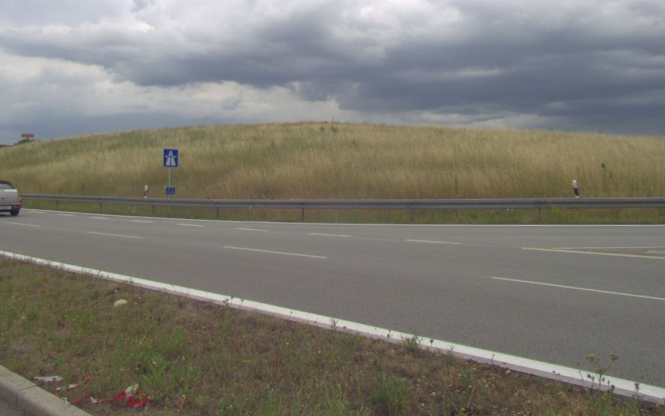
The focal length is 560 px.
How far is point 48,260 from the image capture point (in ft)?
32.1

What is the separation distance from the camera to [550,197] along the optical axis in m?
22.7

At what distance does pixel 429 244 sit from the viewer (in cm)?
1293

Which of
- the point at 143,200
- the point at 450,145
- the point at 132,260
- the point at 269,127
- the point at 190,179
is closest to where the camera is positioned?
the point at 132,260

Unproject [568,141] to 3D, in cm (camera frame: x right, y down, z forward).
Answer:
(1577, -442, 3928)

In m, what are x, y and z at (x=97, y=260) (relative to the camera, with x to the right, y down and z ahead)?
(-4.17, 0.91, 9.78)

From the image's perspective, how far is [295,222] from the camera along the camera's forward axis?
66.0 feet

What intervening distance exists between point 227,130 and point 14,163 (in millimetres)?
21633

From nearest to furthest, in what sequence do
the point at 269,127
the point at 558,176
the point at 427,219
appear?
1. the point at 427,219
2. the point at 558,176
3. the point at 269,127

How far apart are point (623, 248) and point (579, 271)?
357 cm

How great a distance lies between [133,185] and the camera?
34386 mm

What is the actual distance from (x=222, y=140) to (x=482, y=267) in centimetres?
4181

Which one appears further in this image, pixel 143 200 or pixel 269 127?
pixel 269 127

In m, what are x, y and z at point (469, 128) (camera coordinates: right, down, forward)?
(11.26, -6.42, 47.66)

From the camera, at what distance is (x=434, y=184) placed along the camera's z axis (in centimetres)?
2501

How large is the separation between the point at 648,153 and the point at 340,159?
1617 cm

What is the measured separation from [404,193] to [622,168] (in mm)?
9469

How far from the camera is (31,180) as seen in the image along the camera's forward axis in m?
41.8

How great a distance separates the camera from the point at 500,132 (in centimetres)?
4735

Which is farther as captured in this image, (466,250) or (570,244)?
(570,244)

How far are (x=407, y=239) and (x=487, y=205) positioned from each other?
5.55 m

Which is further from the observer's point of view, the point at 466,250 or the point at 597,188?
the point at 597,188

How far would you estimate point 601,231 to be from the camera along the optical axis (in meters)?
16.0
